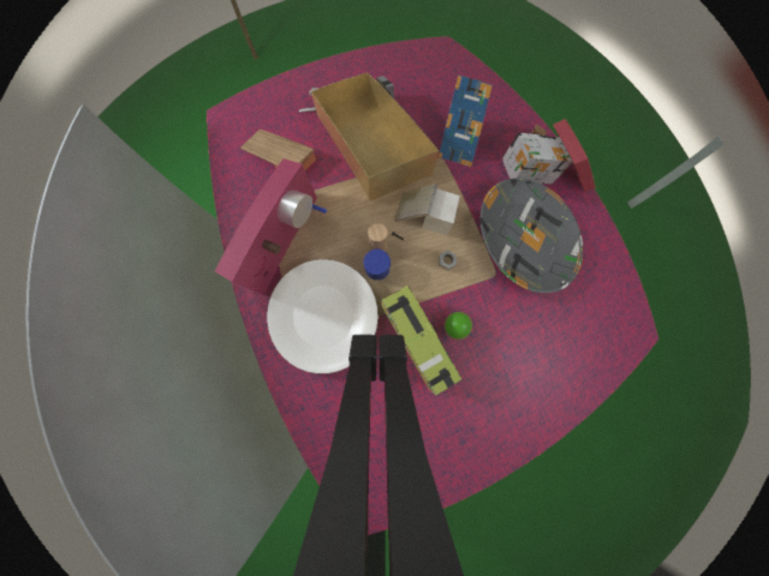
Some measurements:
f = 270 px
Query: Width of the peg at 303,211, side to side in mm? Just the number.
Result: 50
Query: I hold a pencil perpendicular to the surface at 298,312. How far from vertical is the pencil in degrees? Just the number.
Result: 2
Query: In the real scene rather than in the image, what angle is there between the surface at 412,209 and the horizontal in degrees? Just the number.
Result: 48
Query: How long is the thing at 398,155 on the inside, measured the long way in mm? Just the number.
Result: 256
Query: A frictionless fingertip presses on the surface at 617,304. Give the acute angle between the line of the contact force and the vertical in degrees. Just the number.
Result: 0
